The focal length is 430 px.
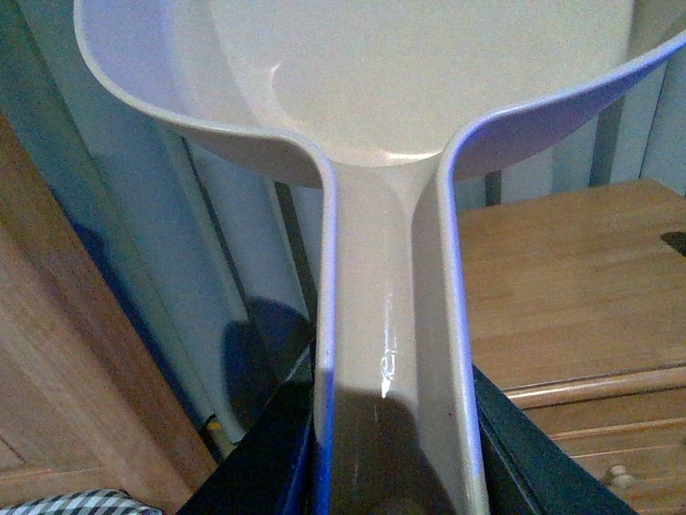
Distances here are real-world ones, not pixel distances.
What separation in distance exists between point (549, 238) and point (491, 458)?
64.3 cm

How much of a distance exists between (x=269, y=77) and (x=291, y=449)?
16.7 cm

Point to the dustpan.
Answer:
(418, 96)

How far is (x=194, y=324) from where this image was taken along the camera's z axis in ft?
2.733

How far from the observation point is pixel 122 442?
1.268ft

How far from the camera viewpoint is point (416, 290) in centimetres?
10.4

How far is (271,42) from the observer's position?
19.0cm

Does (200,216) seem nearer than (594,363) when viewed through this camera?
No

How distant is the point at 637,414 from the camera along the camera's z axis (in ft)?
1.466

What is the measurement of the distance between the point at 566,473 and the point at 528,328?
46.9 centimetres

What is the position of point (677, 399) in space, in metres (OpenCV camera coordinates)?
(0.342, 0.139, 0.432)

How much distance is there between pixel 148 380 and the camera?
0.396 meters

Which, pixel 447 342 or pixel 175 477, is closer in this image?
pixel 447 342

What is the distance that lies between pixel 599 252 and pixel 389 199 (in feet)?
1.917

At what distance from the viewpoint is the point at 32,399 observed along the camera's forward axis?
13.96 inches

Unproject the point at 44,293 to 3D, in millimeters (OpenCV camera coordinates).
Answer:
(-210, 22, 299)

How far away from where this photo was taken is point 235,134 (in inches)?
4.00

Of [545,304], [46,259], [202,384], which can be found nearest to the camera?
[46,259]
